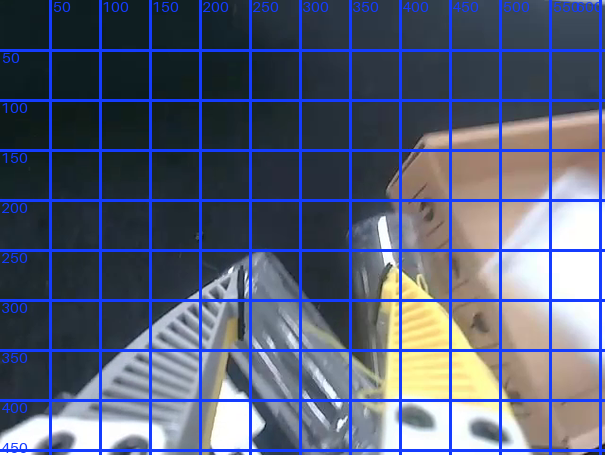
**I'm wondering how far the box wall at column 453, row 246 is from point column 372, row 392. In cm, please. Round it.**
8

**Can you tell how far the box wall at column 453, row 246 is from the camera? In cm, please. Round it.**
21

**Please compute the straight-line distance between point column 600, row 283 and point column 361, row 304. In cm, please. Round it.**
17

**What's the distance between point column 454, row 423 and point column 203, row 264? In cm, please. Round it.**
18

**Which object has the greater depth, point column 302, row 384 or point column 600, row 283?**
point column 600, row 283

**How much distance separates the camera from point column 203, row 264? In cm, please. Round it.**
23

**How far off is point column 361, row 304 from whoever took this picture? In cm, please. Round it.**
22

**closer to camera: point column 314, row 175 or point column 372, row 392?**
point column 372, row 392

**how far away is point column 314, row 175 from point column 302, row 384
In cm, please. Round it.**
13

